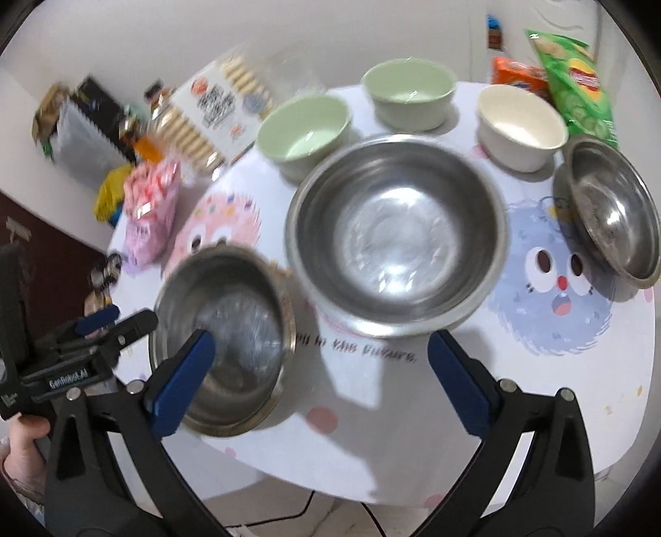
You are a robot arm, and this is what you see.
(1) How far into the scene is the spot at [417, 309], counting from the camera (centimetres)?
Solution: 19.1 centimetres
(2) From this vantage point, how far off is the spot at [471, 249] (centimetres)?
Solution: 18.5 centimetres
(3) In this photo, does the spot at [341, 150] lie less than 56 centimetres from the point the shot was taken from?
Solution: yes
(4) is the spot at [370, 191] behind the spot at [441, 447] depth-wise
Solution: yes
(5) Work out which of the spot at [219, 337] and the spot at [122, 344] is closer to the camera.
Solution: the spot at [122, 344]
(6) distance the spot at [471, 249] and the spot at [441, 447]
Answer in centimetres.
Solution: 17.1 centimetres
